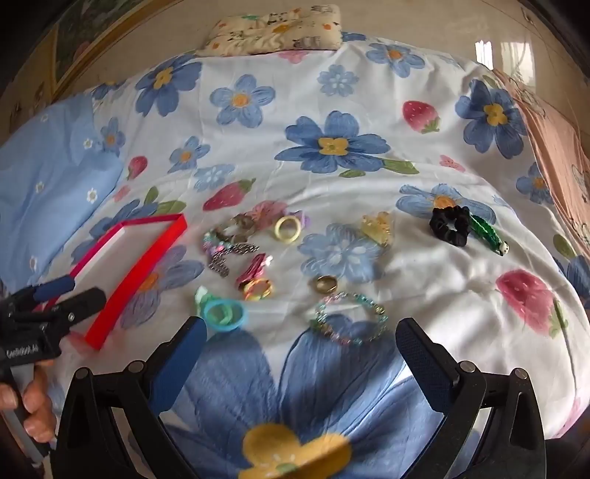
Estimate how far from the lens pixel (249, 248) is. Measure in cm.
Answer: Depth: 29.6 cm.
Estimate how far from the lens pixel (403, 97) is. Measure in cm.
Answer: Depth: 47.7 cm.
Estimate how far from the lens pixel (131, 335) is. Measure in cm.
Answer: Depth: 19.0 cm.
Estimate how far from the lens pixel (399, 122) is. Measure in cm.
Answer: Depth: 51.3 cm.
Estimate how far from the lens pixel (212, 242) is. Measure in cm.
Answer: Depth: 32.0 cm.
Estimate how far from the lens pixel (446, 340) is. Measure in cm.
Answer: Depth: 14.7 cm.
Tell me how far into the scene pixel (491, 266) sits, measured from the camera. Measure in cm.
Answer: Roughly 20.9 cm from the viewpoint.
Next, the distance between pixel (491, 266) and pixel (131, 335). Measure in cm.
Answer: That's roughly 43.7 cm.
